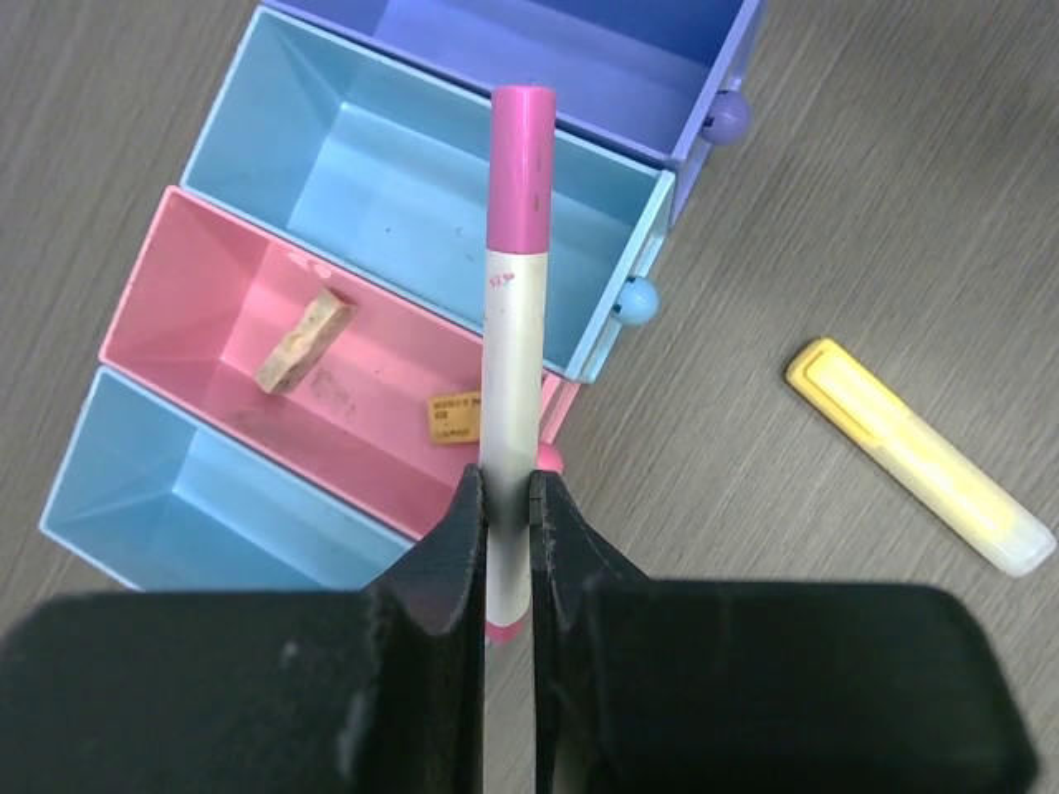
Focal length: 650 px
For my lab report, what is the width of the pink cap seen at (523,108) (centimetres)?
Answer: 1.2 cm
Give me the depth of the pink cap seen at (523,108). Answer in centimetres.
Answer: 11.7 cm from the camera.
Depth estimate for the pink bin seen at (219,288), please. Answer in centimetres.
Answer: Roughly 29.3 cm.
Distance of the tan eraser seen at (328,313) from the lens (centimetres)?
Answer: It's about 28.5 cm away.
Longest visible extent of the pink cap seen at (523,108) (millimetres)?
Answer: Approximately 30 mm.
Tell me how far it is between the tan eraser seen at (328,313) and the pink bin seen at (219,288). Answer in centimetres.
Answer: Somewhere around 5.4 cm.
